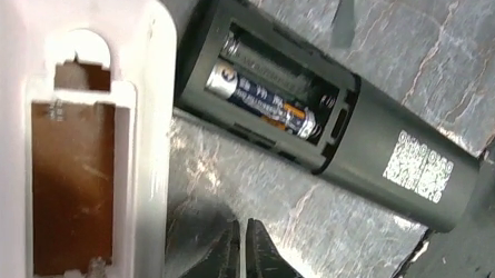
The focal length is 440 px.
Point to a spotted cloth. not in view
Work out how far left or right the black remote at 329,119 is from the claw. Answer in cm. right by 3.0
